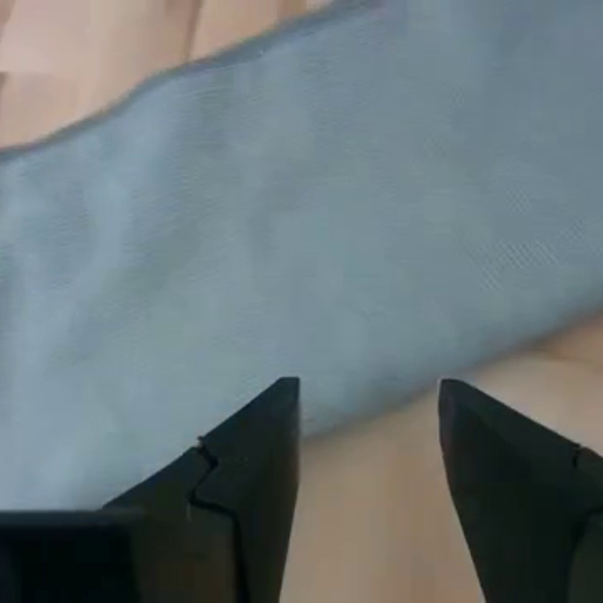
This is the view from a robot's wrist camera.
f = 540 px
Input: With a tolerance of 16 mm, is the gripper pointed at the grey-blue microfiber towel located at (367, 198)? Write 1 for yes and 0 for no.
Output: 0
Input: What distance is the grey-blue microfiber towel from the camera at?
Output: 188 mm
